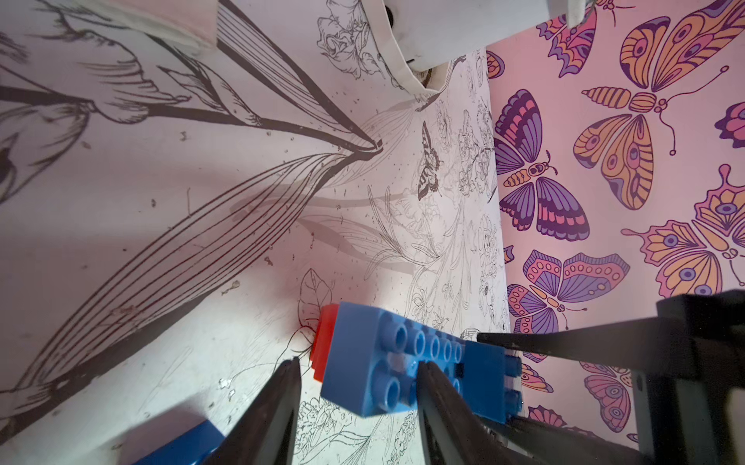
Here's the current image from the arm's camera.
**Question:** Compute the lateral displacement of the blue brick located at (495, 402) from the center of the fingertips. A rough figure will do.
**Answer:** I'd say 3 in right.

